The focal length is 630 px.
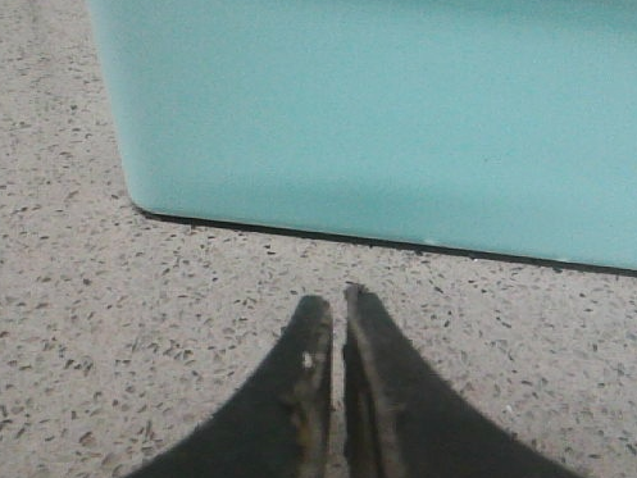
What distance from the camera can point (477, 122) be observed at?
0.167 m

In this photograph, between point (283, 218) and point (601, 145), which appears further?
point (283, 218)

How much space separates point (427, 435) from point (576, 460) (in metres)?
0.103

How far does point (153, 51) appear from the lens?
0.161 m

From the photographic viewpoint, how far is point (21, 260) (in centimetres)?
18.8

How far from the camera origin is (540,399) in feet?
0.545

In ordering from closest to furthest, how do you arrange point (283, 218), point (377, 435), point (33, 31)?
point (377, 435) → point (283, 218) → point (33, 31)

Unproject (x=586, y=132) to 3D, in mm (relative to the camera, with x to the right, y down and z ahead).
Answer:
(72, -28, 167)

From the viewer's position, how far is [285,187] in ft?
0.620

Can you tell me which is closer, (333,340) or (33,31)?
(333,340)

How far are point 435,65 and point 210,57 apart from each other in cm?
5.7

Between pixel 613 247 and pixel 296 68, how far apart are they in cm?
11.3

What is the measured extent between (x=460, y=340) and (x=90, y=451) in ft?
0.319

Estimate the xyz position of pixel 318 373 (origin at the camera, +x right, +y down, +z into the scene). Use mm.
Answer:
(0, 17, 84)

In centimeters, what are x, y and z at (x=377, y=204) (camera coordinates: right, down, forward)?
(1.8, -1.1, 19.1)

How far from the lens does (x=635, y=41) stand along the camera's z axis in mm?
148

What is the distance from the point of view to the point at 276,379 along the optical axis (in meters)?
0.081

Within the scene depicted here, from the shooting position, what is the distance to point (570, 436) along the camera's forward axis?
159 mm

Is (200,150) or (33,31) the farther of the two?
(33,31)

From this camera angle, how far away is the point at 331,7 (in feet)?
0.487

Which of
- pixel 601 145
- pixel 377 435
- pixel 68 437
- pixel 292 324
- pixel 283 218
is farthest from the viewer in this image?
pixel 283 218

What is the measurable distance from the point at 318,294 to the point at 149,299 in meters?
0.048
